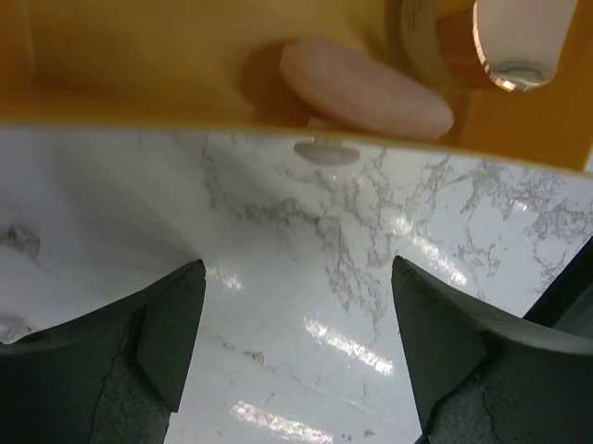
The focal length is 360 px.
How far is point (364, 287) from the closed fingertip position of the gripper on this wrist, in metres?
0.055

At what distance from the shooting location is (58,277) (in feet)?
0.441

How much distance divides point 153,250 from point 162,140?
1.72 inches

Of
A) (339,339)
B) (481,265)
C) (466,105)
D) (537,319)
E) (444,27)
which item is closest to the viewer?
(444,27)

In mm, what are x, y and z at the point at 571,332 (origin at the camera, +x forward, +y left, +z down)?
(280, -210, 85)

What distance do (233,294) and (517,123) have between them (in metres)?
0.142

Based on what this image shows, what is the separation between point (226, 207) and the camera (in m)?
0.149

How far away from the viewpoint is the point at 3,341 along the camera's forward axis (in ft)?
0.443

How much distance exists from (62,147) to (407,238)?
0.509 ft

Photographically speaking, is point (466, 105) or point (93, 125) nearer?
point (93, 125)

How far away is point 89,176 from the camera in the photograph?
0.127 metres

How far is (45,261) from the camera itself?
131 millimetres

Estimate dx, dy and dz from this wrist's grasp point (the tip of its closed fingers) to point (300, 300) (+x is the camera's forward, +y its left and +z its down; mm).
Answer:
(29, -1, 19)

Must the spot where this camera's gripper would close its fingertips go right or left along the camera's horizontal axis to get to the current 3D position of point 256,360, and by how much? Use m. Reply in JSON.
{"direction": "left", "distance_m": 0.021}

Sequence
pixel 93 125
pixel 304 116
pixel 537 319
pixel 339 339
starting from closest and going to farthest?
pixel 93 125
pixel 304 116
pixel 339 339
pixel 537 319

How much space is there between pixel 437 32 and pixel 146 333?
5.06 inches

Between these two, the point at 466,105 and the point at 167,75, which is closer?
the point at 167,75

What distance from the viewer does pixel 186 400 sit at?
174 millimetres

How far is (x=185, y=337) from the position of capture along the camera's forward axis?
12.3 cm

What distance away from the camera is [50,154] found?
0.120m

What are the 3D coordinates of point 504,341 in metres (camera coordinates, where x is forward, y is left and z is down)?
(0.070, -0.039, 0.023)

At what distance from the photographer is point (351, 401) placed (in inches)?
8.58

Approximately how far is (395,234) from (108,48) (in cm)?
14.4

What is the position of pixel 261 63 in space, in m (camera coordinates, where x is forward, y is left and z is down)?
(0.132, 0.015, -0.059)

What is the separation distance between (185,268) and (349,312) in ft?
0.316

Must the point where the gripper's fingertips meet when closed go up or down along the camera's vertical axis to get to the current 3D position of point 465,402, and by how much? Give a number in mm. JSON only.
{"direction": "down", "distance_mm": 23}

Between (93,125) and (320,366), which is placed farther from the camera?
(320,366)
